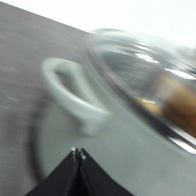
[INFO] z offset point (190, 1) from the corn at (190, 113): 58.3 cm
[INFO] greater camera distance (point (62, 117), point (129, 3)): Point (129, 3)
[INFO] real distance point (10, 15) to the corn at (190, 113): 51.8 cm
